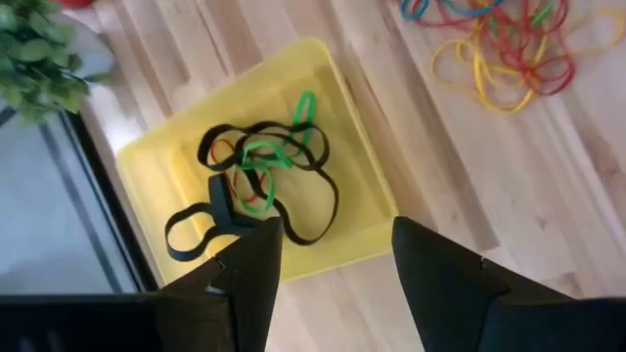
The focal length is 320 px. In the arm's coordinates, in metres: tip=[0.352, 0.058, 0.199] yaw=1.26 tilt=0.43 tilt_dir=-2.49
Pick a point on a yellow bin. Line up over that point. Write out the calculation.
Yellow bin: at (163, 175)
Going straight down, the gripper lands at: (404, 175)
Gap right in the picture ≈ -0.283 m
Gap up in the picture ≈ -0.006 m
Picture right, in the arm's axes = (cos(yaw), sin(yaw)) = (cos(1.26), sin(1.26)) = (0.306, 0.952)
Picture up, in the arm's axes = (-sin(yaw), cos(yaw)) = (-0.952, 0.306)
Move = gap right × picture right + gap up × picture up = -0.283 × (0.306, 0.952) + (-0.006) × (-0.952, 0.306) = (-0.081, -0.271) m
Goal = tip + move = (0.352, 0.058) + (-0.081, -0.271) = (0.271, -0.213) m
Distance to move = √((-0.081)² + (-0.271)²) = 0.283 m
Lined up to begin with (within 0.02 m)? 0.283 ≥ 0.02, so no
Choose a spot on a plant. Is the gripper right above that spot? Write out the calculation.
Plant: at (42, 88)
Going straight down, the gripper lands at: (404, 175)
Gap right in the picture ≈ -0.340 m
Gap up in the picture ≈ 0.088 m
Picture right, in the arm's axes = (cos(yaw), sin(yaw)) = (cos(1.26), sin(1.26)) = (0.306, 0.952)
Picture up, in the arm's axes = (-sin(yaw), cos(yaw)) = (-0.952, 0.306)
Move = gap right × picture right + gap up × picture up = -0.340 × (0.306, 0.952) + 0.088 × (-0.952, 0.306) = (-0.188, -0.297) m
Goal = tip + move = (0.352, 0.058) + (-0.188, -0.297) = (0.164, -0.239) m
Distance to move = √((-0.188)² + (-0.297)²) = 0.352 m
Lined up (within 0.02 m)? 0.352 ≥ 0.02, so no
